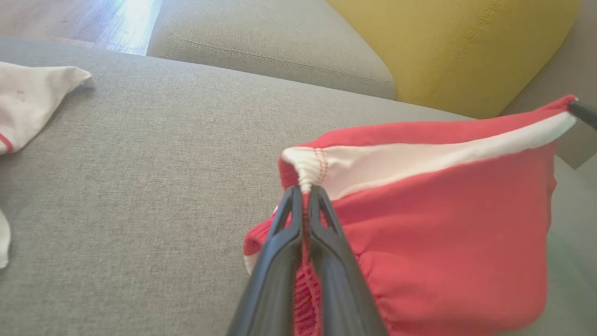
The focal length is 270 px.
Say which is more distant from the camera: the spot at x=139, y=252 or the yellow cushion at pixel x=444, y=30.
The yellow cushion at pixel x=444, y=30 is further away.

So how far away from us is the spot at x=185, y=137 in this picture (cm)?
The spot at x=185, y=137 sits about 23.2cm away.

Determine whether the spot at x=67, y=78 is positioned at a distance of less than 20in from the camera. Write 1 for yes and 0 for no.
1

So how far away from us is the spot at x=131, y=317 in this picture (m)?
The camera is 0.134m from the spot at x=131, y=317.

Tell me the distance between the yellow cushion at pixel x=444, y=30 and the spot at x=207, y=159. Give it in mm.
Somewhere around 633mm.

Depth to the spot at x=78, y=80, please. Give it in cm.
22.9cm.

